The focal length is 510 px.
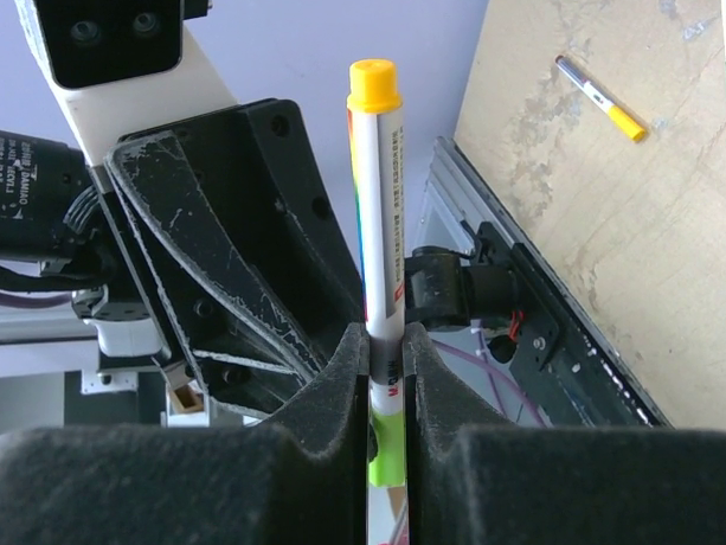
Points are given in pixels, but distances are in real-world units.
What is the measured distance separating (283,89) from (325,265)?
1.857 ft

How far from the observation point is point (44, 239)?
22.7cm

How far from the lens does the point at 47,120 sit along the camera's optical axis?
0.628 meters

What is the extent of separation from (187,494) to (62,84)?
0.176 metres

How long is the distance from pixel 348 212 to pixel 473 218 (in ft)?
0.742

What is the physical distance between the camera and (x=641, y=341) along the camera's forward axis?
1.367 ft

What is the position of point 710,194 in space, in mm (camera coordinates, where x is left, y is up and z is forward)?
(-247, 55, 347)

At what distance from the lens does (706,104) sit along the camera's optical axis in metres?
0.345

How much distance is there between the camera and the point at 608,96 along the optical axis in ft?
1.439

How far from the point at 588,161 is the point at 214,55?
45.6cm

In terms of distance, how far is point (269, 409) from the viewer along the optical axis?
0.190 metres

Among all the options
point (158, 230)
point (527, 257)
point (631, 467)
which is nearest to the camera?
point (631, 467)

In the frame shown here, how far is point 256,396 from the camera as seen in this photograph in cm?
19.3

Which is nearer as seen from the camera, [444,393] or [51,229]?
[444,393]

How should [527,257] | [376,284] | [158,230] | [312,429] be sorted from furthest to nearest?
[527,257], [158,230], [376,284], [312,429]

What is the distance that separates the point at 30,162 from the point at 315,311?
141 millimetres

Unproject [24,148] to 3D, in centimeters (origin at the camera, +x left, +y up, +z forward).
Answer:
(14.2, 5.2, 22.2)

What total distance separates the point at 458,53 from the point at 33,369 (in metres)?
1.041

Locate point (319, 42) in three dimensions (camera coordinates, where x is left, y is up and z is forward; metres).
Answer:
(0.054, 0.290, 0.648)

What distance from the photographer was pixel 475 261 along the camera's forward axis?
2.131ft

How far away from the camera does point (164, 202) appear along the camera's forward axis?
16.3 centimetres

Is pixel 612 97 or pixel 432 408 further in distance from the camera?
pixel 612 97
